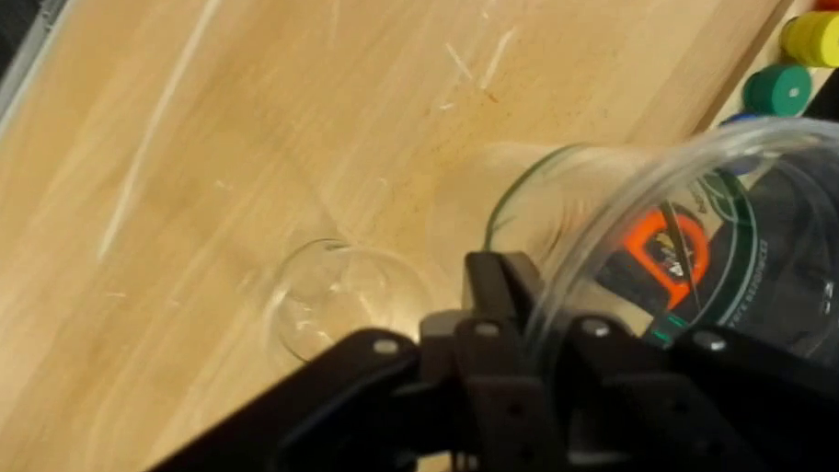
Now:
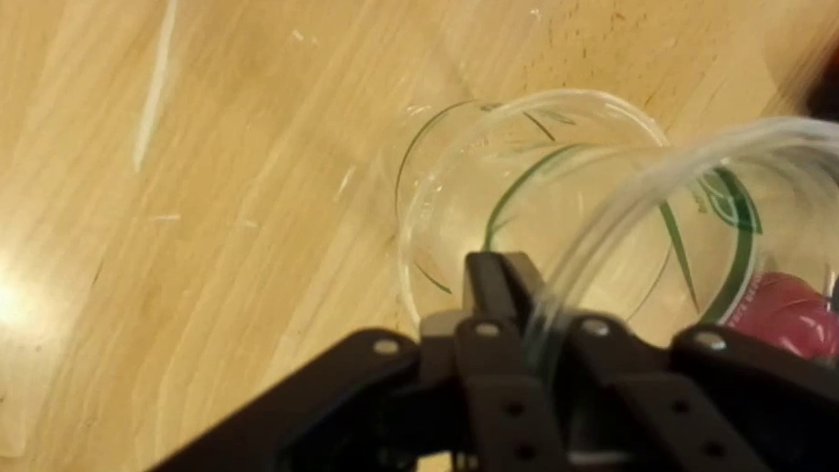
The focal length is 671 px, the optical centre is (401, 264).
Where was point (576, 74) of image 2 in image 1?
[411, 220]
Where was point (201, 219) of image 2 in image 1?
[140, 298]
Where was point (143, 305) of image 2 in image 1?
[90, 355]
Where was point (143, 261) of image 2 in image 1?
[94, 324]
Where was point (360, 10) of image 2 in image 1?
[263, 171]
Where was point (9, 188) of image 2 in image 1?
[8, 268]
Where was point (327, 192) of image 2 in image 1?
[231, 286]
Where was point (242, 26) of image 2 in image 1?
[183, 175]
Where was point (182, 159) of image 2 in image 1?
[132, 257]
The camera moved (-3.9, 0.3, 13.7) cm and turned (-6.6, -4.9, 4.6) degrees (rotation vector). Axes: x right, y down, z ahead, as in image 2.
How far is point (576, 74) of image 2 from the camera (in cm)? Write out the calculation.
Same point in image 1: (411, 220)
Lens distortion: small
Corrected for the turn = (411, 220) rotated by (6.6, 4.9, -4.6) degrees = (462, 138)
Shift in x = 462 - 576 = -114 px
Pixels from centre = 462 - 401 = 61 px
Depth = (focal length * move right - pixels from centre * move ahead) / shift = (671 * (-3.9) - 61 * 13.7) / (-114) = (-2616.9 - 835.7) / (-114) = -3452.6 / (-114) = 30.3 cm
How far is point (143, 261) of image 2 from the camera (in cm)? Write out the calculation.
Same point in image 1: (94, 324)
Lens distortion: small
Corrected for the turn = (94, 324) rotated by (6.6, 4.9, -4.6) degrees = (165, 267)
Shift in x = 165 - 143 = 22 px
Pixels from centre = 165 - 401 = -236 px
Depth = (focal length * move right - pixels from centre * move ahead) / shift = (671 * (-3.9) - (-236) * 13.7) / 22 = (-2616.9 - (-3233.2)) / 22 = 616.3 / 22 = 28.0 cm
